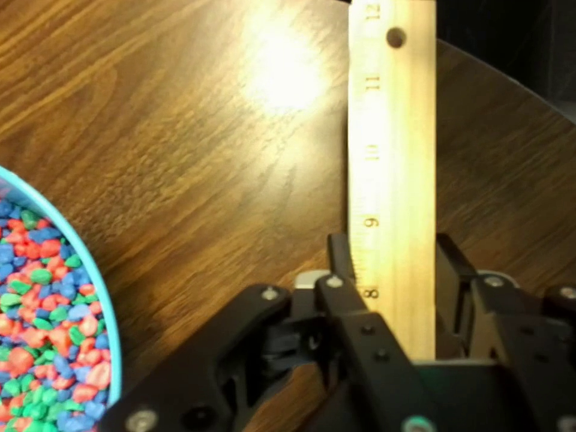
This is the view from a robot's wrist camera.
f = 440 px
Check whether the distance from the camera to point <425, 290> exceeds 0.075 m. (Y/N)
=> Y
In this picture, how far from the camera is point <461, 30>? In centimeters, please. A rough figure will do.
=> 128 cm
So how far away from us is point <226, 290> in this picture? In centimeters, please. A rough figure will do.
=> 23 cm
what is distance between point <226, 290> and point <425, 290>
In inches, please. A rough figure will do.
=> 4 in
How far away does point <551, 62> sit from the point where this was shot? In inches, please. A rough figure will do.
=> 50 in
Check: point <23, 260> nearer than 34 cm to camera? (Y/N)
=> Y
